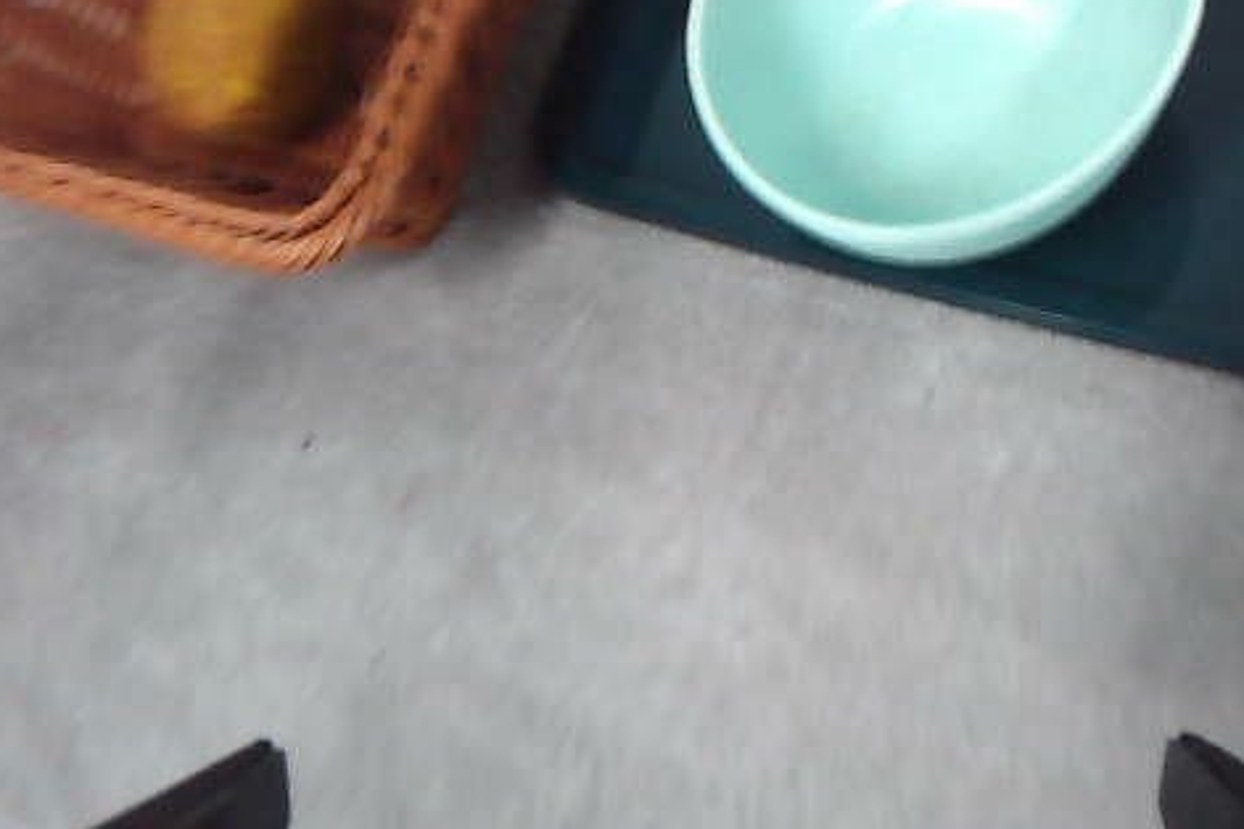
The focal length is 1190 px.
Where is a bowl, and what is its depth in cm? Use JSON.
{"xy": [946, 46], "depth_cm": 33.0}
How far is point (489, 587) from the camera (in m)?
0.347
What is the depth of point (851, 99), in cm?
32.9
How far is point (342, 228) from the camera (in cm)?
31.5
